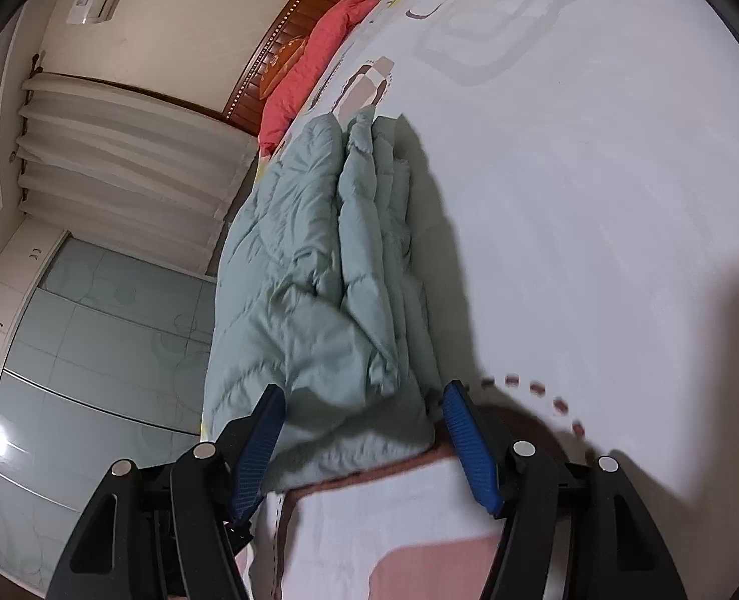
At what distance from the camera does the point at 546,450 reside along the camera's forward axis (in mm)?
81

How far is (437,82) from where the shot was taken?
21.7 cm

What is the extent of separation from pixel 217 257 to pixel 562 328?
262.5 centimetres

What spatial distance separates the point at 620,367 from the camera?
0.069m

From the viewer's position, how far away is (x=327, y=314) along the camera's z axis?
0.393 ft

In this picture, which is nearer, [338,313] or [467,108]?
[338,313]

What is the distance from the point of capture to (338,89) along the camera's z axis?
0.540 m

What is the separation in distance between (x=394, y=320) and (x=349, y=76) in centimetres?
59.8

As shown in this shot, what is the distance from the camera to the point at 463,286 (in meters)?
0.137

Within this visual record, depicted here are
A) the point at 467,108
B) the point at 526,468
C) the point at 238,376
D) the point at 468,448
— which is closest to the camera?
the point at 526,468

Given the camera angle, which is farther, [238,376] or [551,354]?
[238,376]

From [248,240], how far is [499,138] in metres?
0.191

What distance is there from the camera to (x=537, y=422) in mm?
88

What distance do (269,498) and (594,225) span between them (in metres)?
0.312

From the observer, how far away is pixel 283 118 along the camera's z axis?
1.145 metres

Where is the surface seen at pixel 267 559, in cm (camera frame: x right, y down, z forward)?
(-9.5, 24.0, 20.0)

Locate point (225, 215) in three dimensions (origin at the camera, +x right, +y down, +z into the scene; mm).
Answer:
(-1037, -622, 2015)

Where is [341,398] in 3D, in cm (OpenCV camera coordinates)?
(-1.0, 3.6, 11.0)

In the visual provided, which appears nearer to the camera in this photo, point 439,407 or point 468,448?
point 468,448

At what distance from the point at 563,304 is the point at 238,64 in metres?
1.990

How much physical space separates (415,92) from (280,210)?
18.1 centimetres

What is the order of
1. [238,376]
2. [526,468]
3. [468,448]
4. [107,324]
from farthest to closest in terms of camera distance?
[107,324] > [238,376] > [468,448] > [526,468]

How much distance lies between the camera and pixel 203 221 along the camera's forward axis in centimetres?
198.8
